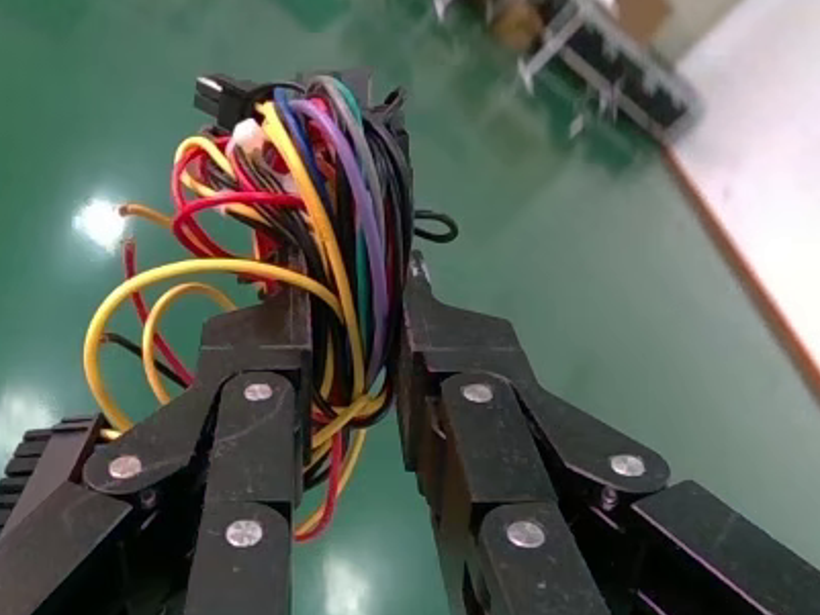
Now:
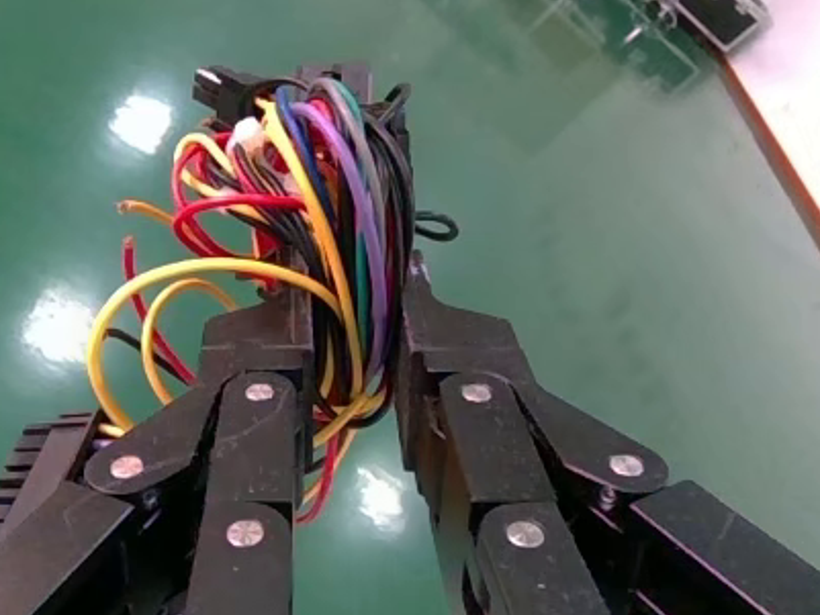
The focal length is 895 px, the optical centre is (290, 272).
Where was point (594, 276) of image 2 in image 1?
[548, 364]
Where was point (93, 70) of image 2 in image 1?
[48, 180]
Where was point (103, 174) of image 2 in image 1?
[63, 280]
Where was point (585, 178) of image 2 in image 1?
[536, 267]
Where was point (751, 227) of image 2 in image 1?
[699, 308]
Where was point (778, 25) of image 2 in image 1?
[711, 114]
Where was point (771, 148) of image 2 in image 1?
[714, 229]
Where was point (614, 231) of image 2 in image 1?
[566, 319]
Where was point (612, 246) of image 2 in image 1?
[565, 333]
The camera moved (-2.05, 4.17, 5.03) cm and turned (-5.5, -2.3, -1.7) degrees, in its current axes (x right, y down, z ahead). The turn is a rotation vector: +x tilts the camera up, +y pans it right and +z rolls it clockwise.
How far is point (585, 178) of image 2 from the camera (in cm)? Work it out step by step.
Same point in image 1: (536, 267)
Lens distortion: small
With the camera's turn undone = (536, 267) rotated by (5.5, 2.3, 1.7) degrees = (578, 188)
Disparity in y = 188 - 178 = 10 px
Pixels from centre = 188 - 272 = -84 px
Depth = (focal length × move down - pixels from centre × move ahead) / disparity = (895 × 4.17 - (-84) × 5.03) / 10 = (3732.15 - (-422.52)) / 10 = 4154.67 / 10 = 415.5 cm
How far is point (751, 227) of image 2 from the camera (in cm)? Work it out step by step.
Same point in image 1: (699, 308)
Lens distortion: small
With the camera's turn undone = (699, 308) rotated by (5.5, 2.3, 1.7) degrees = (743, 235)
Disparity in x = 743 - 751 = -8 px, too small to triangulate
Estimated depth ≈ 531.0 cm
